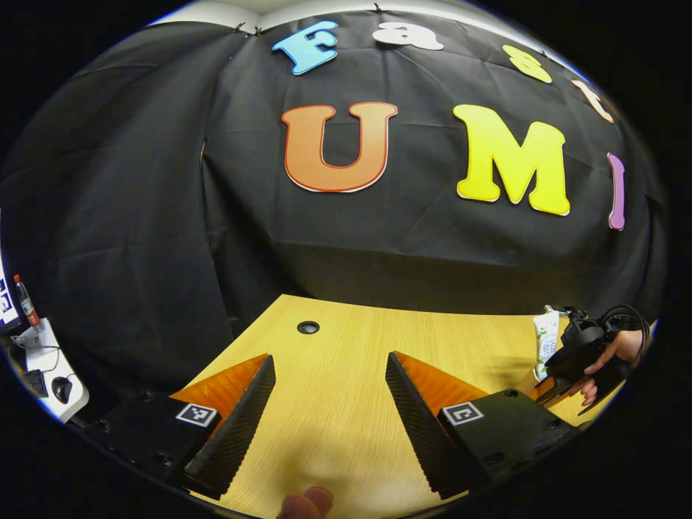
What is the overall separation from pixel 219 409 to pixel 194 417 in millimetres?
19

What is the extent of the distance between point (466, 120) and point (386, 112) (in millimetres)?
212

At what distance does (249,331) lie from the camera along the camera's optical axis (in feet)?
1.585

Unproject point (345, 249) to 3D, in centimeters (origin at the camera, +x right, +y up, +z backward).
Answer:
(-0.1, 2.8, -58.6)

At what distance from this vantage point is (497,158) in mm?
440

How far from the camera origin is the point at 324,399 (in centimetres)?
31.4

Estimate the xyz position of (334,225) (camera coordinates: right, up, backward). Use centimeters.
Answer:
(-2.8, 9.6, -57.4)

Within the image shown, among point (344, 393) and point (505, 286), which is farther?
point (505, 286)

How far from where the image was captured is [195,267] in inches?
23.04

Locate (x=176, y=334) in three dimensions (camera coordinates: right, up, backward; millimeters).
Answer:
(-546, -277, -564)

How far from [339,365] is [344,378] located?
41 millimetres

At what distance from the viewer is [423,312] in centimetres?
61.4

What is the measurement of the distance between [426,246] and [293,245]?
0.346 metres

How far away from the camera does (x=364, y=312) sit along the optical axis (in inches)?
23.98

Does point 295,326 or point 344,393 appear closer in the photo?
point 344,393

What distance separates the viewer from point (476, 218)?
50.4cm

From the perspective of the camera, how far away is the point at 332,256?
23.52 inches

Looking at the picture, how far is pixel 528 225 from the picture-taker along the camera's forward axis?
0.465 m

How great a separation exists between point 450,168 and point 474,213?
0.459 ft

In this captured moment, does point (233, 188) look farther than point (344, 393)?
Yes

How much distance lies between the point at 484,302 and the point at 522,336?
6.74 inches
